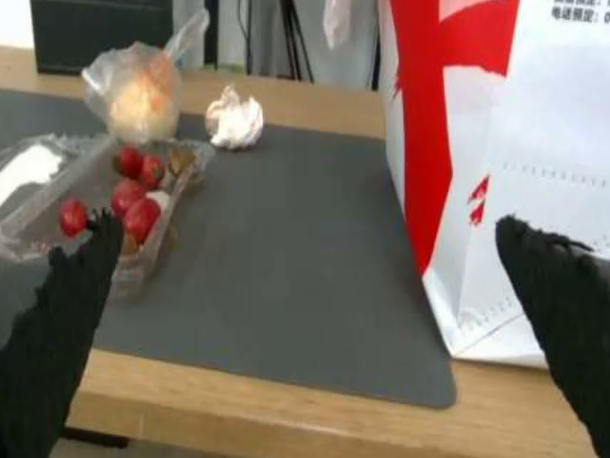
[INFO] point (x=36, y=294) camera range: 0.078 m
[INFO] point (x=234, y=301) z-depth: 0.314 m
[INFO] point (x=301, y=117)/point (x=434, y=396) closer to camera: Point (x=434, y=396)
